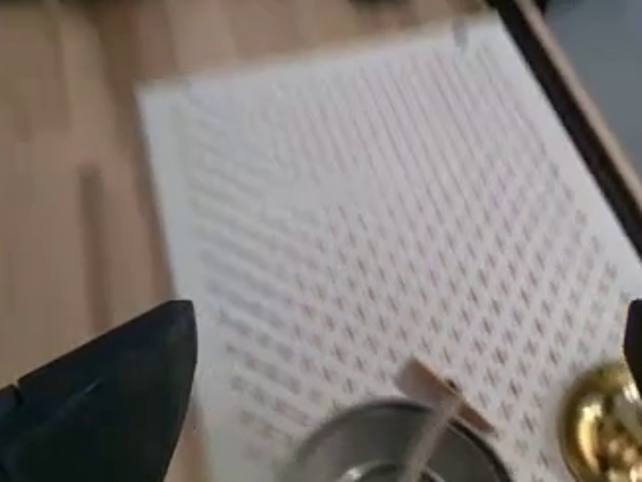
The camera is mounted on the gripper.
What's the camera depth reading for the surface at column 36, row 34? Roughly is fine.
0.61 m

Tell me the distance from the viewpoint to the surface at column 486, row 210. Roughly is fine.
0.34 m

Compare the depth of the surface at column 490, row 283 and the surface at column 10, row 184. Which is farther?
the surface at column 10, row 184

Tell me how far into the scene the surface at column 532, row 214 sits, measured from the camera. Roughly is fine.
0.33 m

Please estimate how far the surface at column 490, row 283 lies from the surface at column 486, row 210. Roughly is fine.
0.04 m

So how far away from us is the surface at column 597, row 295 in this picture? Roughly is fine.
0.31 m

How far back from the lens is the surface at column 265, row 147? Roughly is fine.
0.36 m

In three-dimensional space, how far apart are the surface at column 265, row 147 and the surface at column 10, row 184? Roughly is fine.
0.28 m

